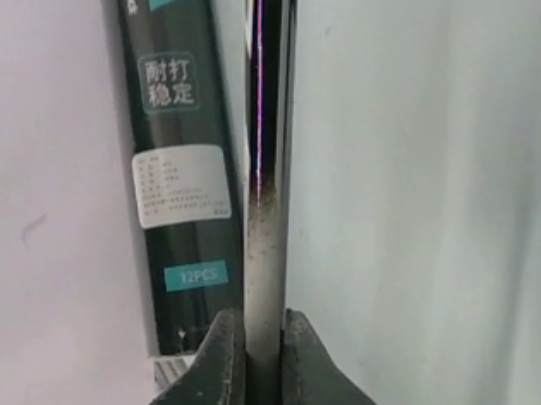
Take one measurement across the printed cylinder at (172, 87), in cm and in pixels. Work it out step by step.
True size ≈ 5.7 cm
Edge pixels: (126, 94), (221, 80)
Apparent size = √((221 − 126)² + (94 − 80)²) = 96 px
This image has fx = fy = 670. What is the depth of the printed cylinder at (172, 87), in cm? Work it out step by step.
Distance from the camera = focal length × true size / apparent size = 670 × 5.7 / 96 = 39.8 cm
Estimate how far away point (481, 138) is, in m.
0.20
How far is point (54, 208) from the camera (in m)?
0.66
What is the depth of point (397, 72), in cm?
23.5
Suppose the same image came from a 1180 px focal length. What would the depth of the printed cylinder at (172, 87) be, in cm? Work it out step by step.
Distance from the camera = focal length × true size / apparent size = 1180 × 5.7 / 96 = 70.1 cm
